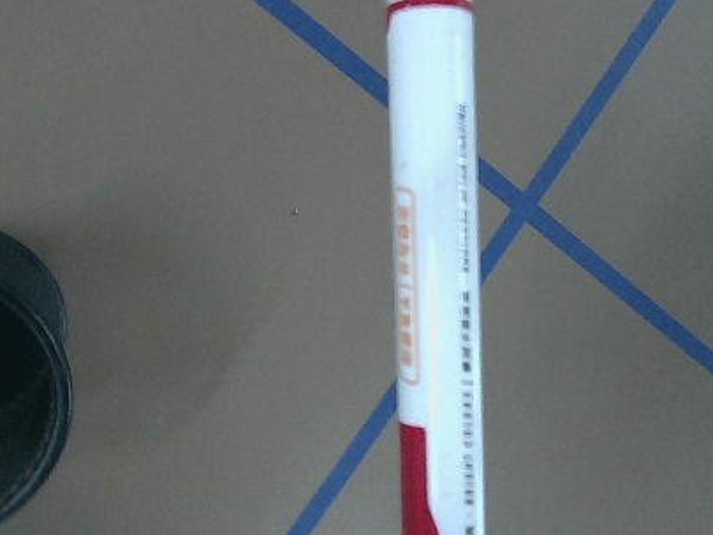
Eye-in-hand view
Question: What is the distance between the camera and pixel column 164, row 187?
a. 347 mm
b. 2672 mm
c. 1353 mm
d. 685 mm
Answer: a

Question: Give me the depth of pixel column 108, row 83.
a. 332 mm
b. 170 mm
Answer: a

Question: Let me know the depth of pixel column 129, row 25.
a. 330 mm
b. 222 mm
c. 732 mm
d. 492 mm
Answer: a

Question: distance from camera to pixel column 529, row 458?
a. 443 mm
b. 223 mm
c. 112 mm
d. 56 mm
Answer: a

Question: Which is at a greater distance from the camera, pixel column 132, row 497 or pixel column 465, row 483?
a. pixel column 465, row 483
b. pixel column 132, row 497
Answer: b

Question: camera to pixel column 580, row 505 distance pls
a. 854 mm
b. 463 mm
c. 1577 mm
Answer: b

